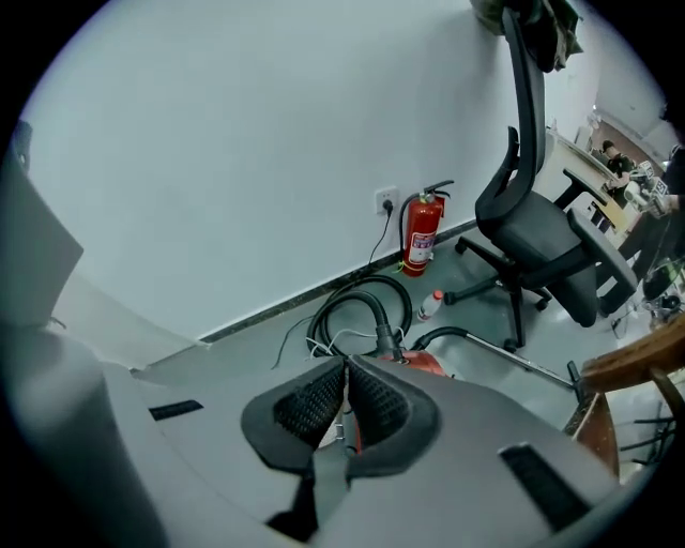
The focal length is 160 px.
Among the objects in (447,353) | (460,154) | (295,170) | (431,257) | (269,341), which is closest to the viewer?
(295,170)

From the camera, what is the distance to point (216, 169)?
31.1 centimetres

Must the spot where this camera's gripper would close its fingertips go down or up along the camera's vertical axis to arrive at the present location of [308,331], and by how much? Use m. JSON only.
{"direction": "down", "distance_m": 0.215}

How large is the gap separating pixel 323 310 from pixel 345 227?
408mm

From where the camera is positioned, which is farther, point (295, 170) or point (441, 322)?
point (441, 322)

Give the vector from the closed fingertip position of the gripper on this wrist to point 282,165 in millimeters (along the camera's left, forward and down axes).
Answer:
(168, 270, -353)

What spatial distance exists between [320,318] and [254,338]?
41.0 cm

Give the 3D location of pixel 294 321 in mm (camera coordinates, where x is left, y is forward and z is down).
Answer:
(270, 815, 247)

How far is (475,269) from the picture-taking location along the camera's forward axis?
81.8 cm

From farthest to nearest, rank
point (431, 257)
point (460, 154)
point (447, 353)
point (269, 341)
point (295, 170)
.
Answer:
point (431, 257), point (269, 341), point (447, 353), point (460, 154), point (295, 170)

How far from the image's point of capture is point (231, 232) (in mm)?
459

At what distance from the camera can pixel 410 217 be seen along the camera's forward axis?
61.8cm

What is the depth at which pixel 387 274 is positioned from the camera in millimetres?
901

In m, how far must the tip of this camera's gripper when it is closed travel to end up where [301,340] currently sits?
0.74

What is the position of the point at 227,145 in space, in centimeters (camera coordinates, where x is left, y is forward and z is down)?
(29.2, 28.0, -32.0)

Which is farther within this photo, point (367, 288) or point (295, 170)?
point (367, 288)

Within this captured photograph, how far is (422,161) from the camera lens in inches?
19.65

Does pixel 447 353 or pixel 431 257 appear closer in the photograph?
pixel 447 353

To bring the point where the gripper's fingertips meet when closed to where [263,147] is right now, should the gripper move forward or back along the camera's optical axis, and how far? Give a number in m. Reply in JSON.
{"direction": "forward", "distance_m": 0.217}

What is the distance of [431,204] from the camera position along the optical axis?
542 millimetres

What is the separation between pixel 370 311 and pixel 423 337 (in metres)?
0.28

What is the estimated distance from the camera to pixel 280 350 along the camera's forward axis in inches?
29.39

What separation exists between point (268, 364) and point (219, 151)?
884 millimetres

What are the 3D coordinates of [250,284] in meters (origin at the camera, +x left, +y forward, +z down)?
(0.420, 0.655, 0.041)

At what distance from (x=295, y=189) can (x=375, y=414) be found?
0.53 metres

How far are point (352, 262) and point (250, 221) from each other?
1.617 feet

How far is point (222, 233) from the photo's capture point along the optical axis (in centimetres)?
44.6
